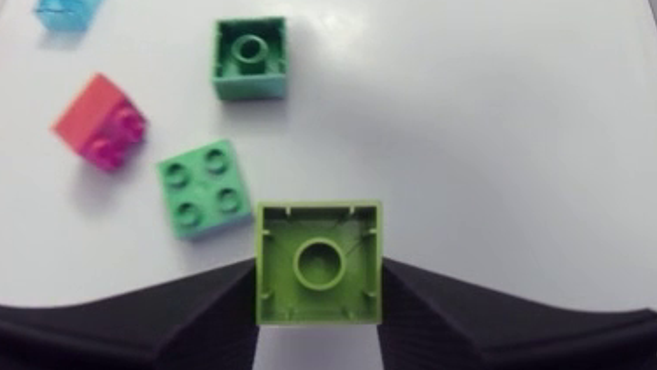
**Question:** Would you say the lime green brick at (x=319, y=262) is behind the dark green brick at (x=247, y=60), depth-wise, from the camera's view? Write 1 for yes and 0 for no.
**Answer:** 0

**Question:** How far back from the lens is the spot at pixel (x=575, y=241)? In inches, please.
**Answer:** about 7.0 inches

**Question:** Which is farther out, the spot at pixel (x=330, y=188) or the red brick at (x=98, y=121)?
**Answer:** the spot at pixel (x=330, y=188)

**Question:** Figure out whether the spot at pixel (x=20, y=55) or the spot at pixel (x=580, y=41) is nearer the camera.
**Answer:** the spot at pixel (x=20, y=55)

